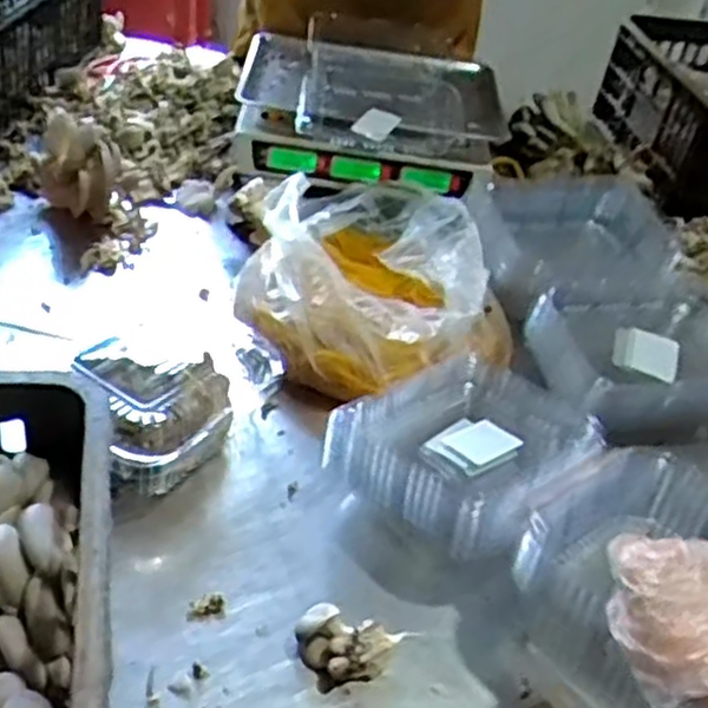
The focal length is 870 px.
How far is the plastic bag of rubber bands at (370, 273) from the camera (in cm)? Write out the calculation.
Endpoints: (234, 312), (504, 312)
Real size ≈ 28.6 cm
Apparent size = 504 − 234 = 270 px
Depth = focal length × real size ÷ apparent size = 870 × 28.6 ÷ 270 = 92.2 cm
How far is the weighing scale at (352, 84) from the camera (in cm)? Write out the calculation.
Endpoints: (234, 96), (508, 137)
Real size ≈ 37.5 cm
Apparent size = √((508 − 234)² + (137 − 96)²) = 277 px
Depth = focal length × real size ÷ apparent size = 870 × 37.5 ÷ 277 = 117.8 cm
